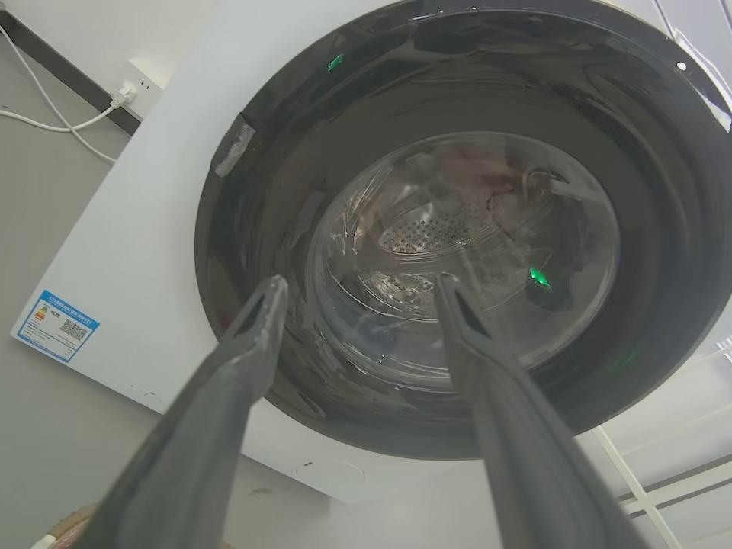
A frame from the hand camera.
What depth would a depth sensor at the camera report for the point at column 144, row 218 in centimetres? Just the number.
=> 35
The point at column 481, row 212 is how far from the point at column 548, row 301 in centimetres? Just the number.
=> 13
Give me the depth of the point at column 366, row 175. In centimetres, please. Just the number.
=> 33
